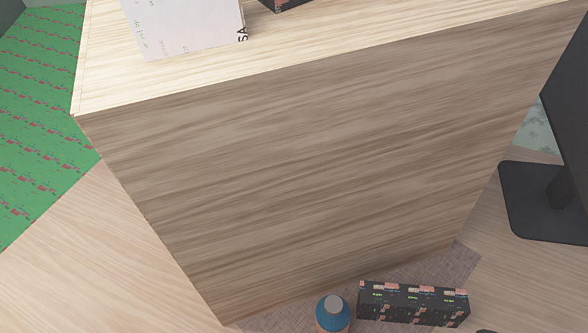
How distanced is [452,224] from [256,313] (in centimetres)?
40.4

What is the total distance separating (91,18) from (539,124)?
1103 mm

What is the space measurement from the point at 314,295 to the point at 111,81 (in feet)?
1.828

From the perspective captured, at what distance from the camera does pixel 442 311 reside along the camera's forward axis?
1.985 ft

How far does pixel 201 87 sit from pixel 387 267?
1.861 feet

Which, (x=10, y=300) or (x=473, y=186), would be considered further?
(x=10, y=300)

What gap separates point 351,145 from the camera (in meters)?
0.401

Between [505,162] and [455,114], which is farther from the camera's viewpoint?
[505,162]

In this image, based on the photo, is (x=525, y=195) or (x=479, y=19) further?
(x=525, y=195)

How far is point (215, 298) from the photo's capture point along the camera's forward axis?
0.587 m

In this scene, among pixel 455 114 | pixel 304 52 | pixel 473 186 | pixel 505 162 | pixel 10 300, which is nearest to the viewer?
pixel 304 52

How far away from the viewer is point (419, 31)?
320 millimetres

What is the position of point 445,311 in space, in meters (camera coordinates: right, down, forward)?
(0.254, 0.243, 0.604)

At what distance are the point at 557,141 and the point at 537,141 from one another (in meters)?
0.295

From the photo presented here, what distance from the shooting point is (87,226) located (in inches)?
33.93

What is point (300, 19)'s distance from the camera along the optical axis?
346 millimetres

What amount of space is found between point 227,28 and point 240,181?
0.155 meters

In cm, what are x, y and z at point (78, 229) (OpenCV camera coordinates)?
(-51.4, 15.0, 85.8)

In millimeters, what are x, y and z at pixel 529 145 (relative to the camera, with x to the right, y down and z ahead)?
(701, -63, 1072)

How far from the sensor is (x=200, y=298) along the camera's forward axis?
73.3 centimetres

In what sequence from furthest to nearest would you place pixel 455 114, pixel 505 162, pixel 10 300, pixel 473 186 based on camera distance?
pixel 505 162, pixel 10 300, pixel 473 186, pixel 455 114

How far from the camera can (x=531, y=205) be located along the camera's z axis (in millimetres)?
811

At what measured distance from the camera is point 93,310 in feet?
2.398
